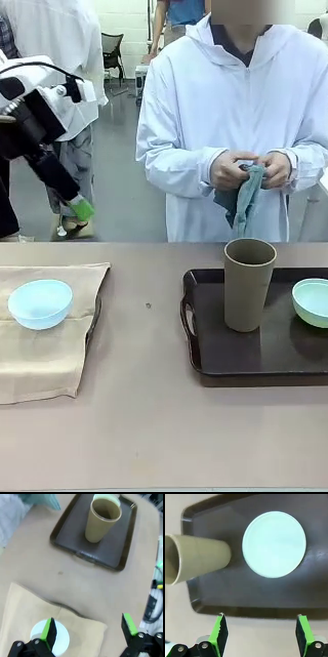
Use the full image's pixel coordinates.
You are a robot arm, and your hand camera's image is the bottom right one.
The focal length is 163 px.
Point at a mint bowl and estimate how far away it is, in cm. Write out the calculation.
Position in the image: (274, 544)
Endpoints: (253, 571), (293, 518)
Size in pixels = √((293 − 253)² + (571 − 518)²) = 66 px
True size ≈ 11.8 cm
Depth = focal length × true size / size in pixels = 163 × 11.8 / 66 = 29.1 cm
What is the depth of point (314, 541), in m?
0.30
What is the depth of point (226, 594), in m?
0.40
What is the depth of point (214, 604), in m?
0.42
